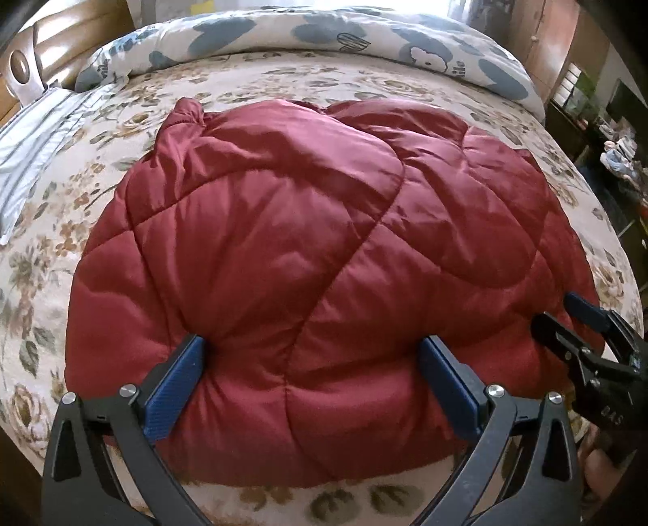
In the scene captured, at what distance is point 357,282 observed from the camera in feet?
0.338

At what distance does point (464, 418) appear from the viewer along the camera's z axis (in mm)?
60

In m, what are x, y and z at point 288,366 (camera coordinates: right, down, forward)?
(-0.009, 0.041, 0.095)

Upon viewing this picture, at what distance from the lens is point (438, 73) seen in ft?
1.925

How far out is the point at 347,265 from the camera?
0.107 m

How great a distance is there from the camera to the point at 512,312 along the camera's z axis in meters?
0.099

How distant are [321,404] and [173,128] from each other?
0.686 ft

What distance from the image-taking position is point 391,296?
0.101 meters

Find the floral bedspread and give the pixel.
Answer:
(39, 228)

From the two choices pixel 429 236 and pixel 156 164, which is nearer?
pixel 429 236

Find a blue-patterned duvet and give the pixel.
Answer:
(325,32)

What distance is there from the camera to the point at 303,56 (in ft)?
1.773

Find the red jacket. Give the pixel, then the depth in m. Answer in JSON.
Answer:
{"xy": [325, 259], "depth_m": 0.106}

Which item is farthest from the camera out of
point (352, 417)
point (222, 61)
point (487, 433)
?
point (222, 61)

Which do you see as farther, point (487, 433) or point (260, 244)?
point (260, 244)

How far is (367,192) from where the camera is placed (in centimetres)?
12.4

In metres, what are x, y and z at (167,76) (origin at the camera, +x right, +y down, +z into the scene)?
(-0.424, -0.557, 0.483)

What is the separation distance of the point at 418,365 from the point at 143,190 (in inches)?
7.03

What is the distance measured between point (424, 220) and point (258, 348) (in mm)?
100

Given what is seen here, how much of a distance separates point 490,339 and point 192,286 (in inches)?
5.85
